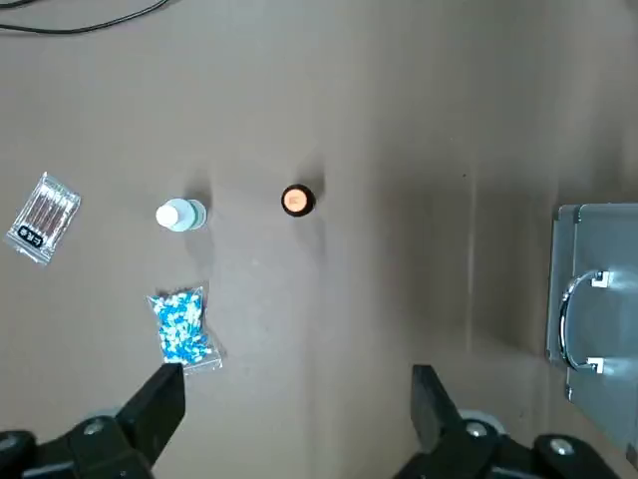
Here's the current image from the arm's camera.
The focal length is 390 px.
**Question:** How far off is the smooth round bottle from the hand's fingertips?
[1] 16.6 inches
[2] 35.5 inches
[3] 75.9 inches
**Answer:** [1] 16.6 inches

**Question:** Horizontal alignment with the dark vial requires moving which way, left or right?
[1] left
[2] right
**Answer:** [1] left

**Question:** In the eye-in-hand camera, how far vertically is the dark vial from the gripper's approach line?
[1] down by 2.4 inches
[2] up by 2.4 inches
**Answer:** [2] up by 2.4 inches

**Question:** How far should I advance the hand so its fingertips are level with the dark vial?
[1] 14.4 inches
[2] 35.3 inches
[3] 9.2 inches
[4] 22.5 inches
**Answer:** [1] 14.4 inches

